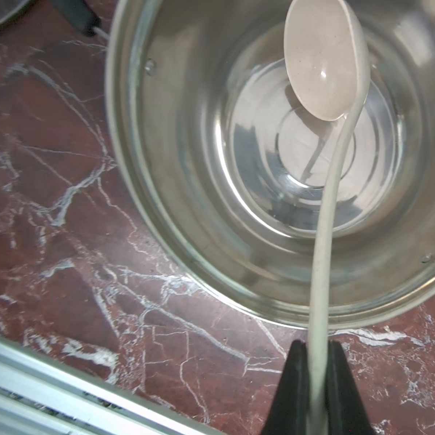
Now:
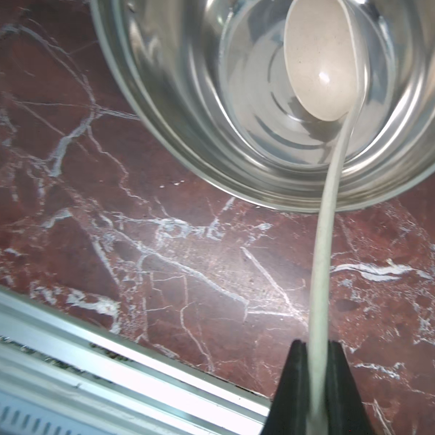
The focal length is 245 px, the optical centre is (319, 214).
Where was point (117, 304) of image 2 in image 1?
[115, 355]
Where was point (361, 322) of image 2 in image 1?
hidden
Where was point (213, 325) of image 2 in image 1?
[212, 379]
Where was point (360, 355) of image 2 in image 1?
hidden
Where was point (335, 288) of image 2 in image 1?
hidden
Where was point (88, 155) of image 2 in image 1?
[96, 207]
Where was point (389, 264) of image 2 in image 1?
[386, 330]
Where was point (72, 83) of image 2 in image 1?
[83, 132]
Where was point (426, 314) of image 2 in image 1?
[415, 378]
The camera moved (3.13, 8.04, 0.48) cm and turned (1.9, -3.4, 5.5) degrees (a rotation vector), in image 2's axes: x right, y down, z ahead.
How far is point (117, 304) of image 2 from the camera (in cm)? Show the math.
Match in image 1: (115, 355)
Lens distortion: small, but non-square pixels can throw off triangulation
Estimated depth ≈ 26.7 cm
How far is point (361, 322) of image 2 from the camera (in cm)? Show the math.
Match in image 1: hidden, so can't triangulate
Estimated depth ≈ 29.0 cm
